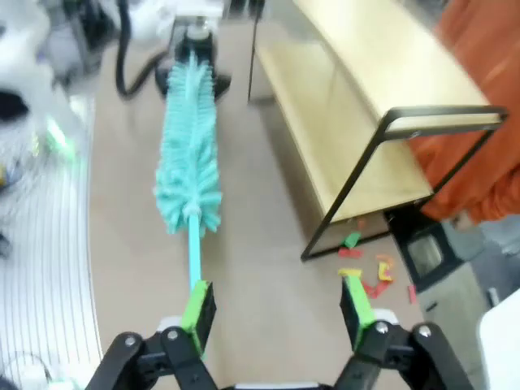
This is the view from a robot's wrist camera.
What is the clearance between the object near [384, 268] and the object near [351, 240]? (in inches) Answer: 2.4
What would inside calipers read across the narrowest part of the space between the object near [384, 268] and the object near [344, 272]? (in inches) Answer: 1.3
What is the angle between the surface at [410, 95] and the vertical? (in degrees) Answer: 89
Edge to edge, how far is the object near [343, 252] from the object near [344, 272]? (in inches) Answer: 0.9
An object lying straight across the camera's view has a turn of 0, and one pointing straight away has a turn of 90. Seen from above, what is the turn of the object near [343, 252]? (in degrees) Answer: 5
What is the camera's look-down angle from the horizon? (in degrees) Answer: 62
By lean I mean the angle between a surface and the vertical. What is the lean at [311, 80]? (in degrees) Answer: 89
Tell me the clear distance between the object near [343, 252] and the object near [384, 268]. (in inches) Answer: 1.5
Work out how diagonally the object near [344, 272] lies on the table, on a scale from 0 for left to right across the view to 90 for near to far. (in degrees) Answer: 1
